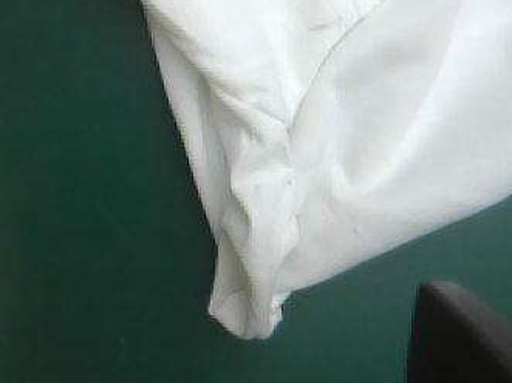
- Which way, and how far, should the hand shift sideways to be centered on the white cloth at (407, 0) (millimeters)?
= 75 right
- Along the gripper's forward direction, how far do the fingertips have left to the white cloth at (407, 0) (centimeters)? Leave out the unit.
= 15.3
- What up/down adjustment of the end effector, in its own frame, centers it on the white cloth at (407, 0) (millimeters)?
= 24 up
